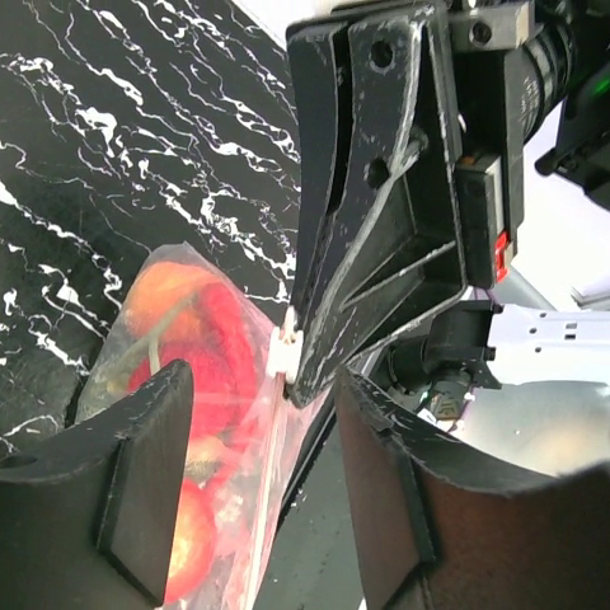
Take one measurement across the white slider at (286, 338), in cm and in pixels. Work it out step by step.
True size ≈ 2.4 cm
Edges: (281, 374), (292, 306)
Size in pixels = √((292 - 281)² + (374 - 306)²) = 69 px
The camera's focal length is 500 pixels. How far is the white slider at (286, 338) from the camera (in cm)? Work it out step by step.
Distance from the camera = focal length · true size / size in pixels = 500 · 2.4 / 69 = 17.4 cm
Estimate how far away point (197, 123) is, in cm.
56.0
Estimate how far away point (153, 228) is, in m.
0.508
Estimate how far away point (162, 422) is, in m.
0.104
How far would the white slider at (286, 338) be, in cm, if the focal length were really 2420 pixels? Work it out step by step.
Distance from the camera = focal length · true size / size in pixels = 2420 · 2.4 / 69 = 84.2 cm
